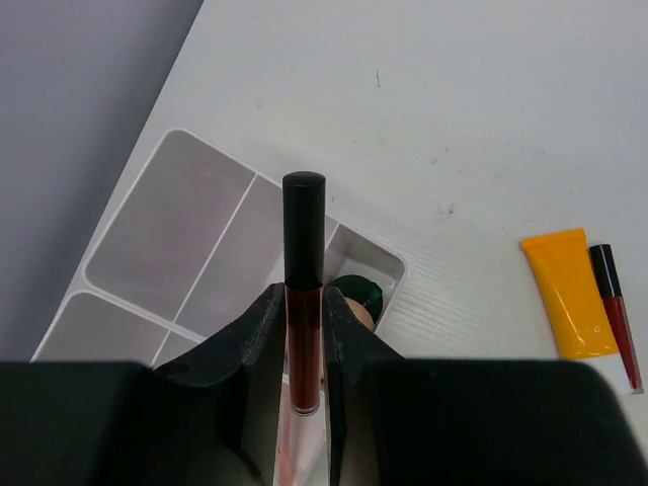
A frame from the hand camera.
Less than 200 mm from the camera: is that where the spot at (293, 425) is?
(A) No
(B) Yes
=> A
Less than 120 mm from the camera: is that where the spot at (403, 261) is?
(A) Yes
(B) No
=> B
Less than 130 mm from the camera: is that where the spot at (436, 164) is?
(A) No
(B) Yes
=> A
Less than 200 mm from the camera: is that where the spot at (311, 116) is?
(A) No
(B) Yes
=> A
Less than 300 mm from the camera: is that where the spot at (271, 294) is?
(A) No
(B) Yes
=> B
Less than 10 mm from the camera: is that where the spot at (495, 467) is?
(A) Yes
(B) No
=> B
